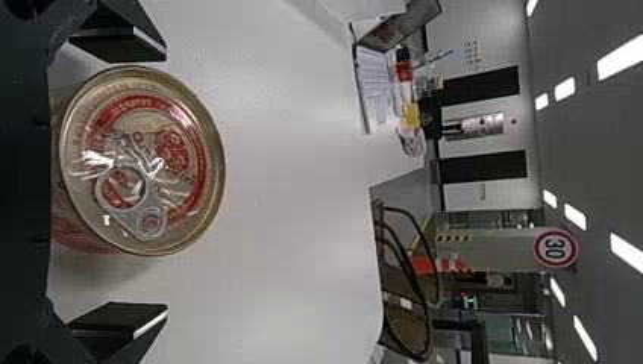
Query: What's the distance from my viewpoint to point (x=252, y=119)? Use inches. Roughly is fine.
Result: 10 inches
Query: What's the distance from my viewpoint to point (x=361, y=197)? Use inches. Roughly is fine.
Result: 19 inches
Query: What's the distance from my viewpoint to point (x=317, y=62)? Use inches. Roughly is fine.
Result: 15 inches
